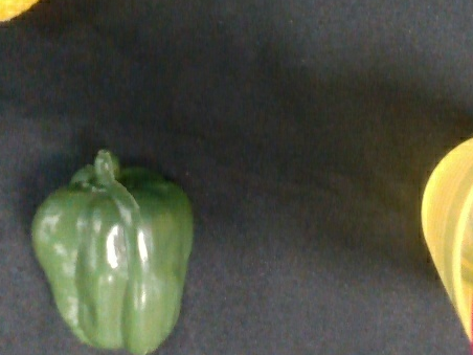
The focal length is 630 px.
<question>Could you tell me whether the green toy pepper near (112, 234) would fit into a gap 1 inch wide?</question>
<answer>No.</answer>
